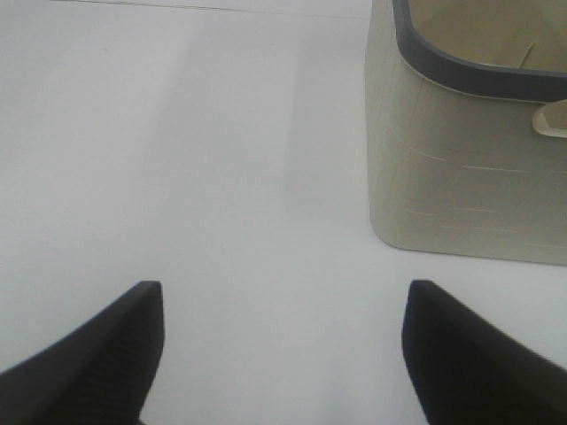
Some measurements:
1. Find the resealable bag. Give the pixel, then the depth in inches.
Not in frame.
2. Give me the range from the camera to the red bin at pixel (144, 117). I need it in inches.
No red bin in view.
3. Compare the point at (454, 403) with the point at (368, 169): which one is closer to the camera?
The point at (454, 403).
